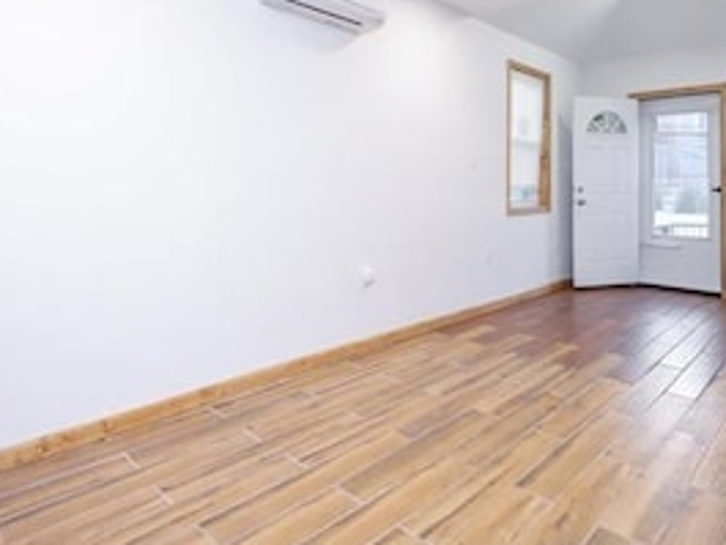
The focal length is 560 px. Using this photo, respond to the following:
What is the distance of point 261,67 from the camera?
279cm

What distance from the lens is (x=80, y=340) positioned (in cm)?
237

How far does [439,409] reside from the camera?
2704 mm

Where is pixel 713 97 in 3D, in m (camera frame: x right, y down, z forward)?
(3.49, -1.77, 5.15)

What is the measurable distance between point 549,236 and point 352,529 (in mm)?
4177

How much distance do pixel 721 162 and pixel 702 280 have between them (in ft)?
3.85

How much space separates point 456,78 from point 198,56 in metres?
2.22

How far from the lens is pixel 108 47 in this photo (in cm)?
226

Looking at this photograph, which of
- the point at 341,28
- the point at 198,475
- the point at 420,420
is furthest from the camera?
the point at 341,28

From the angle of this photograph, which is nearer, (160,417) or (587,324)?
(160,417)

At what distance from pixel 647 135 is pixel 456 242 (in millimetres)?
2966

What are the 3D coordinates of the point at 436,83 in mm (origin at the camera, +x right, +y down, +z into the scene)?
(562, -1426, 3924)

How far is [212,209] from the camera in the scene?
2710mm

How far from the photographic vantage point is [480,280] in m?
4.55

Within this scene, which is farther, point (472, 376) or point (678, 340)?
point (678, 340)

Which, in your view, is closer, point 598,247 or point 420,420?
point 420,420

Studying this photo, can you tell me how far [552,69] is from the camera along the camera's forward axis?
5.25 metres

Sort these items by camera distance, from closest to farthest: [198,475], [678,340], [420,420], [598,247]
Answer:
1. [198,475]
2. [420,420]
3. [678,340]
4. [598,247]

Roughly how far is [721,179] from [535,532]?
4.80 metres

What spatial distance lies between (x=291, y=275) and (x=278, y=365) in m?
0.48

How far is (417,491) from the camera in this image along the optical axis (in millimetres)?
2027

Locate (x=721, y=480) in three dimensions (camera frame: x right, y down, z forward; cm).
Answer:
(128, 71, 204)

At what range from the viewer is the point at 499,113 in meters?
4.57
